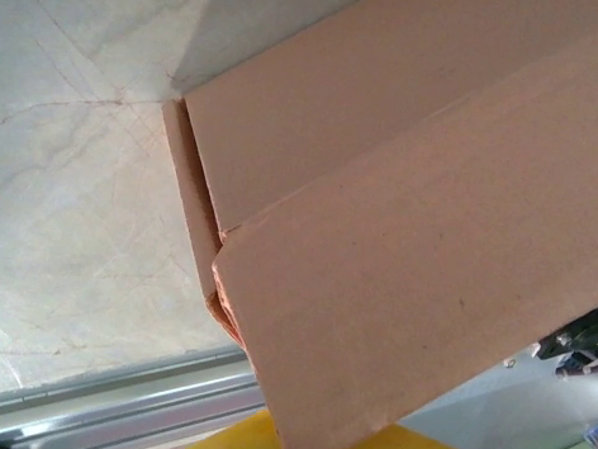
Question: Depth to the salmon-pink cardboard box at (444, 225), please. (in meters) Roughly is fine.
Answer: 0.09 m

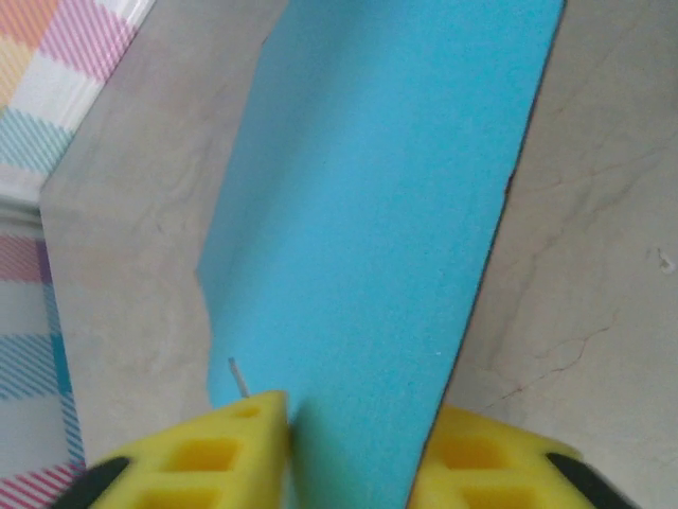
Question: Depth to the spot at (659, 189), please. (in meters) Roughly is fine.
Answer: 0.19 m

